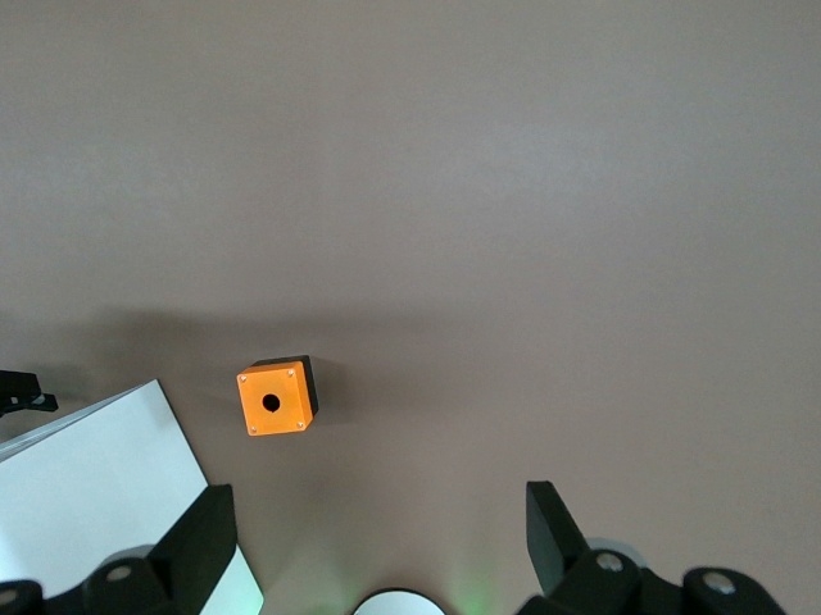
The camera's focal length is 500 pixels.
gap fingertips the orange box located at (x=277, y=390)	44.6 centimeters
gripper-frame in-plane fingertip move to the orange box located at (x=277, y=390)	14.5 centimeters left, then 8.3 centimeters down
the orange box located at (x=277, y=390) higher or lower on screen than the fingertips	higher
